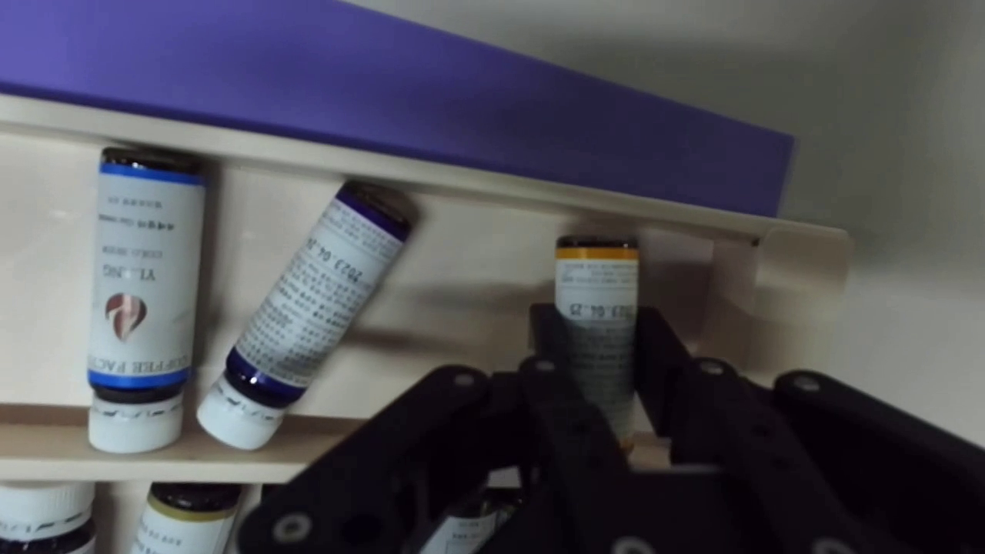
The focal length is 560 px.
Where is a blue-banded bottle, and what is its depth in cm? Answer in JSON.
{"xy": [146, 269], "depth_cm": 14.2}
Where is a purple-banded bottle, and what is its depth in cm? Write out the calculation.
Pixel: (318, 288)
Endpoints: (269, 290), (341, 338)
Size in the image = sqrt((341 - 269)**2 + (338 - 290)**2) = 87 px
Real size ~ 2.3 cm
Depth = focal length * real size / size in the image = 560 * 2.3 / 87 = 14.8 cm
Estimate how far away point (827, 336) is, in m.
0.194
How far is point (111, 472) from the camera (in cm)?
14.8
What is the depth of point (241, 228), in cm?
16.5
